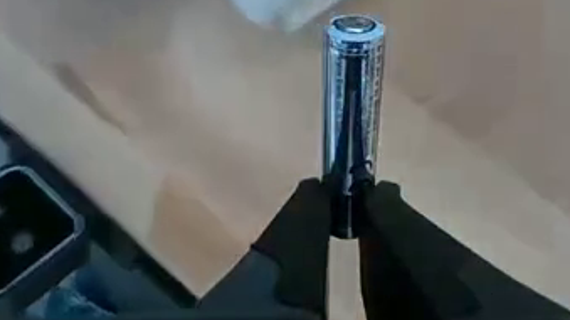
How long do you think the silver battery is? In inches, please. Just the number. Answer: 1.1
